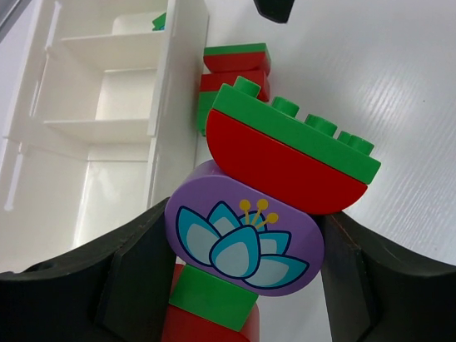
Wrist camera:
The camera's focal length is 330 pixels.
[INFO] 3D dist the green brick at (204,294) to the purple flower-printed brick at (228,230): 3.1 cm
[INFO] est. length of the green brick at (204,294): 3.2 cm
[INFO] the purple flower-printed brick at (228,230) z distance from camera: 12.1 cm
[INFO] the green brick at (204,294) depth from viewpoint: 13.0 cm
